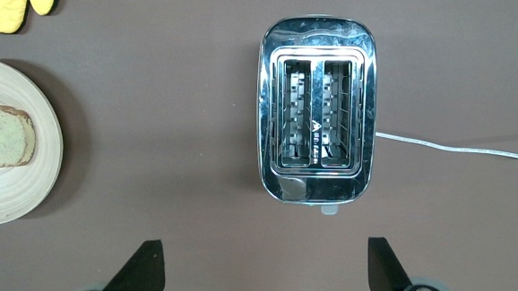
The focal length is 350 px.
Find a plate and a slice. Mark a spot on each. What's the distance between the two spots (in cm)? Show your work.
Plate: at (27, 184), depth ≈ 62.9 cm
Slice: at (16, 126), depth ≈ 62.4 cm
Difference in the image plane ≈ 10.6 cm
Depth difference = 62.9 - 62.4 = 0.5 cm
Distance = √(difference in the image plane² + depth difference²) = √(10.6² + 0.5²) = 10.6 cm
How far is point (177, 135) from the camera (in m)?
0.643
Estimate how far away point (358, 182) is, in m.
0.464
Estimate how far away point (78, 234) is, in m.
0.668
